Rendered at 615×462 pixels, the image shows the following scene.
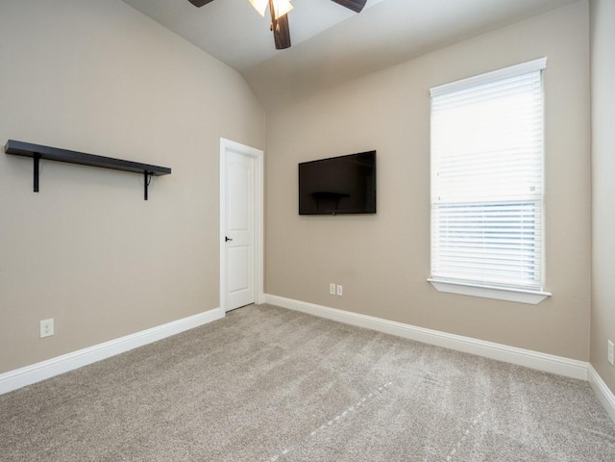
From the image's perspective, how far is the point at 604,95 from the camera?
5.75 ft

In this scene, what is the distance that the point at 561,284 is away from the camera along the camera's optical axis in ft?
6.85

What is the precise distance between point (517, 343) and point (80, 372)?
3.48m

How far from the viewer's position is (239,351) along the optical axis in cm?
246

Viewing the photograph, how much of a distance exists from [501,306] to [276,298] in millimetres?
2565

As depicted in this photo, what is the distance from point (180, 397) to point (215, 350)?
0.67 meters

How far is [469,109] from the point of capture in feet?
8.00

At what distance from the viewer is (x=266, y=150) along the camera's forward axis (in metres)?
3.93

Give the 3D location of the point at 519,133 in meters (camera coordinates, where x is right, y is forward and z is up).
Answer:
(1.71, 2.22, 0.79)

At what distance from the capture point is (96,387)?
6.32 feet

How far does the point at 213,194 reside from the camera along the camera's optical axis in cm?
328

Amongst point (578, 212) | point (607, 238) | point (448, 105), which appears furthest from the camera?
point (448, 105)

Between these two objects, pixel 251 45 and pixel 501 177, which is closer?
pixel 501 177

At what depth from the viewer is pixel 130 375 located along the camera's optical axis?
207cm

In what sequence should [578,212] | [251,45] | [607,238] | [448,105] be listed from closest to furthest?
[607,238] → [578,212] → [448,105] → [251,45]

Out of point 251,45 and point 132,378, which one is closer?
point 132,378

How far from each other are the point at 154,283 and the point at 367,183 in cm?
241

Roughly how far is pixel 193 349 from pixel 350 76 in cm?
324

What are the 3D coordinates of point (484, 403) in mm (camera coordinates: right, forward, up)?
(1128, 1749, -1098)

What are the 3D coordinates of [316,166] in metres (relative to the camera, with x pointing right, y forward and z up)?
(0.11, 3.37, 0.78)

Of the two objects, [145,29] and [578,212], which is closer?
[578,212]

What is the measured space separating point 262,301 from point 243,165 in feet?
6.32

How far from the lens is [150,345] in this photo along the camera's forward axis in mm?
2604
